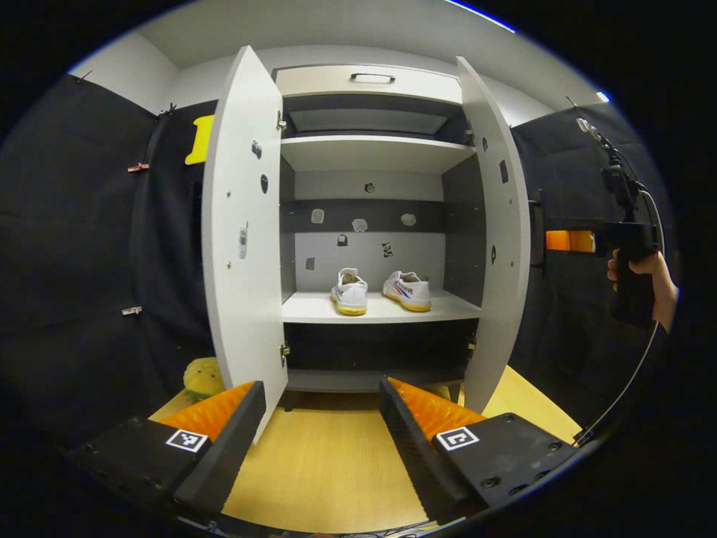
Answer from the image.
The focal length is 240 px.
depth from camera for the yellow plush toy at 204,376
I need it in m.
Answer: 0.487 m
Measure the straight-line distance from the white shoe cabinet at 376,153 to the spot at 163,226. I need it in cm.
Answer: 87.8 cm
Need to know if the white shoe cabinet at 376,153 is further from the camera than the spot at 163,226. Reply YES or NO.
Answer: NO
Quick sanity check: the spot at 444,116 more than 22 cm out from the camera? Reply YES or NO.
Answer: YES
